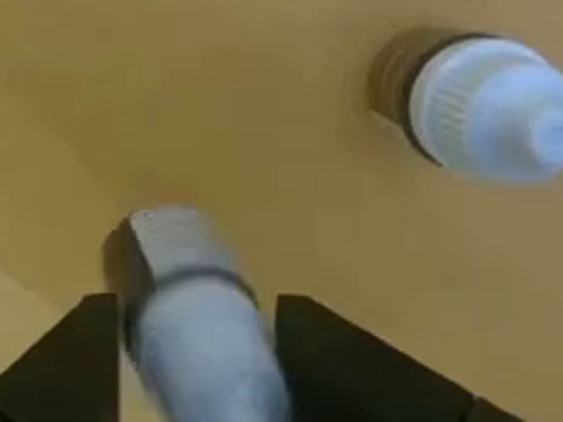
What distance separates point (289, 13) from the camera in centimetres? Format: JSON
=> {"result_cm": 13.4}
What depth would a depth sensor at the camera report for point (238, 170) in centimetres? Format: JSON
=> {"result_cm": 13.9}
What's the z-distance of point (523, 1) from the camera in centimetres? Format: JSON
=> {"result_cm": 13.8}
